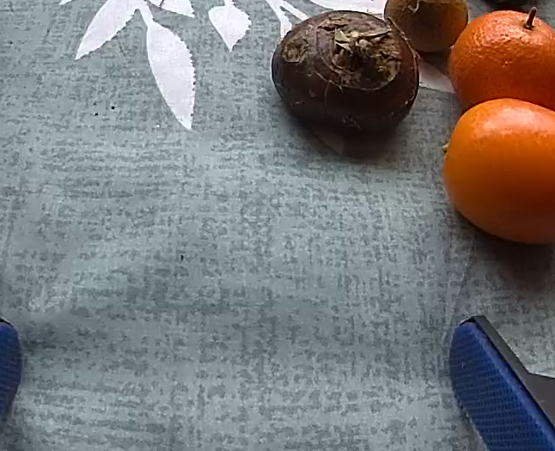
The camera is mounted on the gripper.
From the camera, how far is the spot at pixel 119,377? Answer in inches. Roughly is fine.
4in
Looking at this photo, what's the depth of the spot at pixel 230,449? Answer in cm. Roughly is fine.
10cm
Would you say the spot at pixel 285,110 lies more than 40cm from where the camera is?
No
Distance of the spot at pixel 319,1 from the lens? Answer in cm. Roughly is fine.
18cm
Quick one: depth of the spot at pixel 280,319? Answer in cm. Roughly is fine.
12cm
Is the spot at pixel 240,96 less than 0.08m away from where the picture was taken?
No
